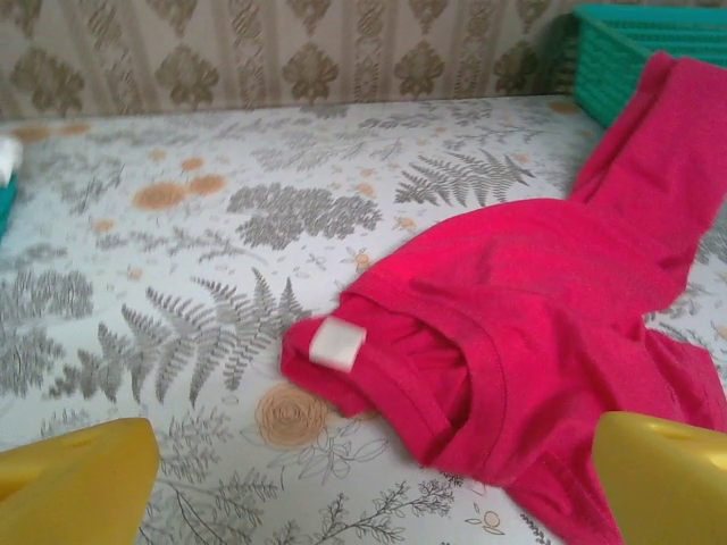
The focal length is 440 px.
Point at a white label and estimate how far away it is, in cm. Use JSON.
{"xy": [336, 341], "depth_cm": 25.0}
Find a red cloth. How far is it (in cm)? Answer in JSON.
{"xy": [508, 335], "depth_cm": 24.8}
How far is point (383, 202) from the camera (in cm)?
39.7
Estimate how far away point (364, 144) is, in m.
0.468
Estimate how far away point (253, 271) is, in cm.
32.4
